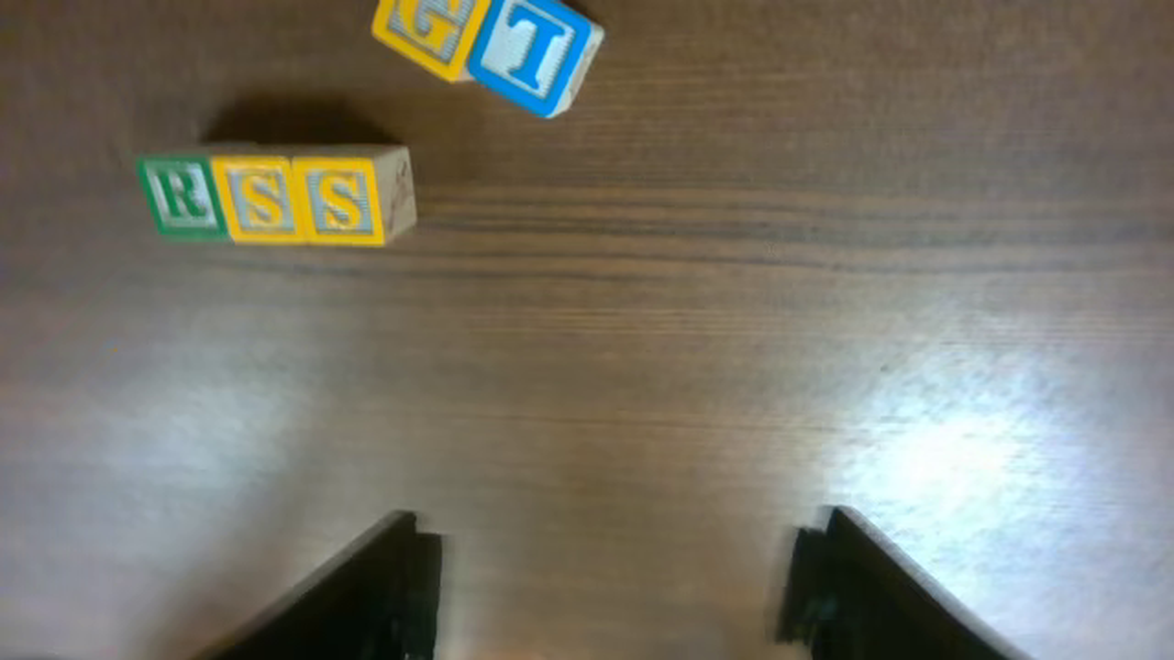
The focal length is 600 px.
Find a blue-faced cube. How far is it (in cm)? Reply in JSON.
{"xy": [536, 46], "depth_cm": 17.6}
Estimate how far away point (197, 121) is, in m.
0.234
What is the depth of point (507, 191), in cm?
22.7
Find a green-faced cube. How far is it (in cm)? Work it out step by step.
Position in the image: (177, 180)
Opposite edges: (170, 156), (193, 239)
Apparent size = sqrt((193 - 170)**2 + (239 - 156)**2) = 86 px
Actual size ~ 3.0 cm
Distance from the camera = focal length * actual size / apparent size = 600 * 3.0 / 86 = 20.9 cm
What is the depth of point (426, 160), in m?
0.227
